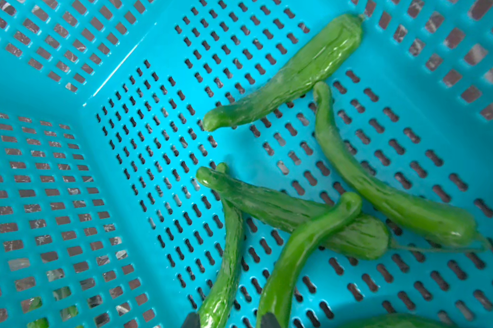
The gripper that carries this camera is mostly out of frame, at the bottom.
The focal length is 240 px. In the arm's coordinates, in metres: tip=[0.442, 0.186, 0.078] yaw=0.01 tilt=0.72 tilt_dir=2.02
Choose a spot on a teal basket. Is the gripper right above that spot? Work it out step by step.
Teal basket: pixel (2, 70)
Where the gripper would land: (262, 292)
Gap right in the picture ≈ -0.173 m
Gap up in the picture ≈ 0.142 m
Picture right, in the arm's axes = (cos(yaw), sin(yaw)) = (cos(0.01), sin(0.01)) = (1.000, 0.010)
Picture up, in the arm's axes = (-sin(yaw), cos(yaw)) = (-0.010, 1.000)
Move = gap right × picture right + gap up × picture up = -0.173 × (1.000, 0.010) + 0.142 × (-0.010, 1.000) = (-0.174, 0.140) m
Target = tip + move = (0.442, 0.186) + (-0.174, 0.140) = (0.268, 0.326) m
Distance to move = √((-0.174)² + 0.140²) = 0.223 m
Lined up (within 0.02 m)? 0.223 ≥ 0.02, so no
